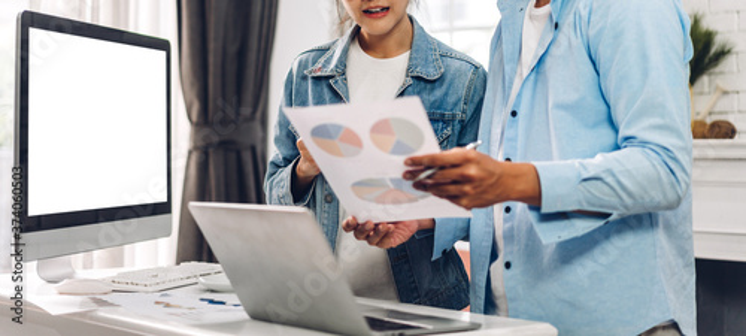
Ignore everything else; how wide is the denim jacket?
Side to side, the width of the denim jacket is about 0.42 m.
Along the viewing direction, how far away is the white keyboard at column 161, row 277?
Measured from the camera, the white keyboard at column 161, row 277 is 2.13 m away.
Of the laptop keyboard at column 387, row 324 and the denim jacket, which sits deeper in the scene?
Between the laptop keyboard at column 387, row 324 and the denim jacket, the one lying at greater depth is the denim jacket.
